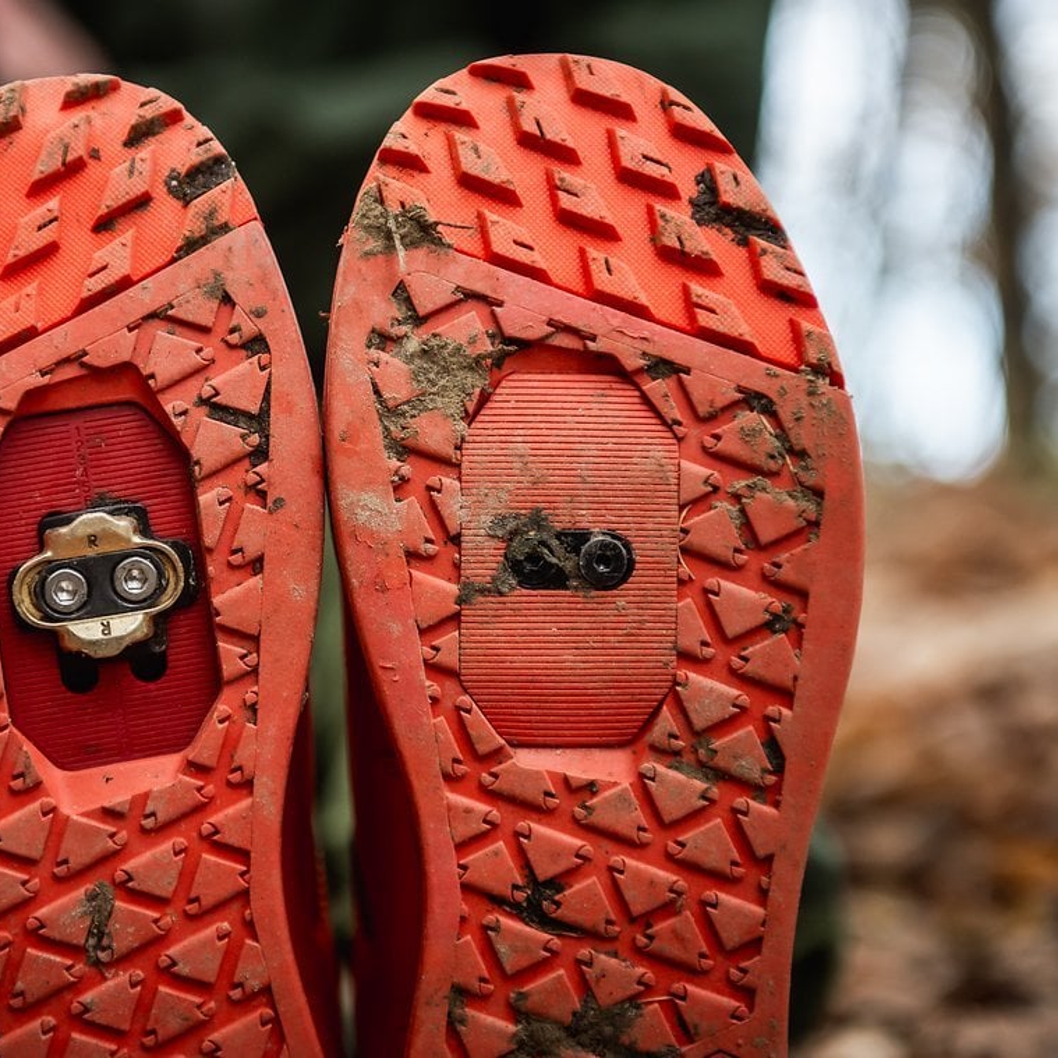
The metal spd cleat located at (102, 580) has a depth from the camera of 0.416 meters.
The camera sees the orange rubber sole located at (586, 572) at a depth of 0.415 meters.
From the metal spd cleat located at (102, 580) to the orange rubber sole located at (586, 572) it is 0.094 meters.
